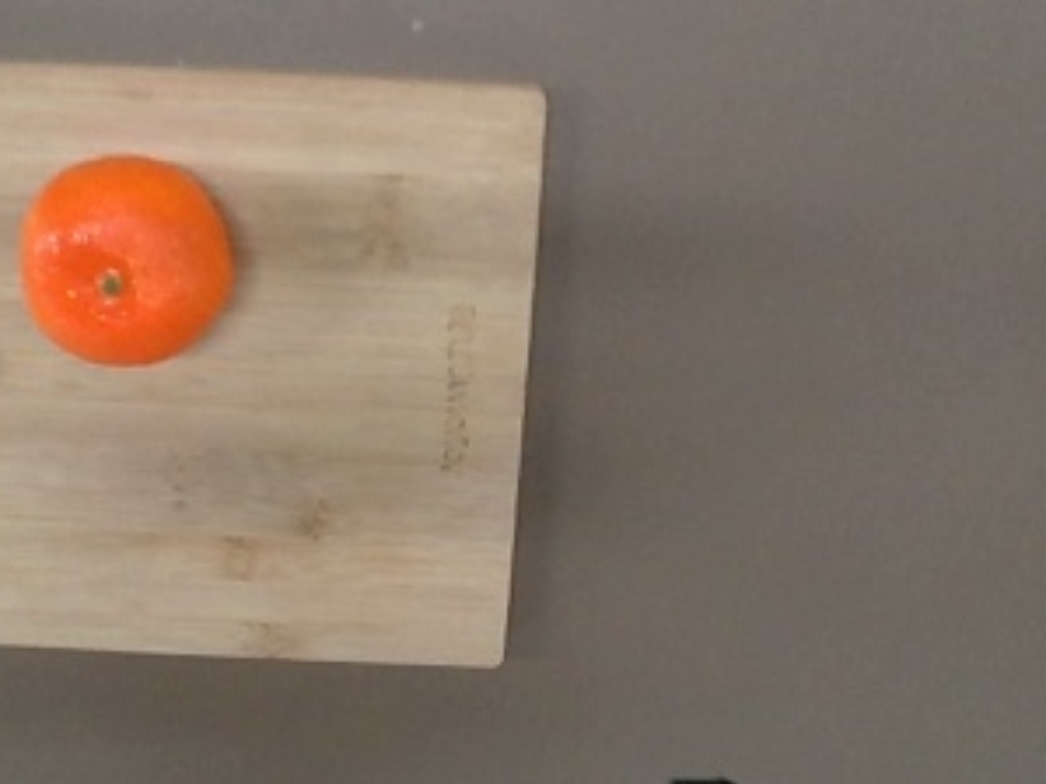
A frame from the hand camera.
> If the photo were rotated 360 degrees, which side would the wooden cutting board located at column 295, row 491 end up on, right or left?
left
> Photographed from the same distance, which would take up fewer pixels in the image, the orange located at column 124, row 239 or the wooden cutting board located at column 295, row 491?
the orange
> Sliding the camera sideways to get the orange located at column 124, row 239 out of the shot quickest, which way should it move, right or left?
right
> Which item needs a wide doorway for the arm to carry it through, the wooden cutting board located at column 295, row 491 or the orange located at column 124, row 239?
the wooden cutting board
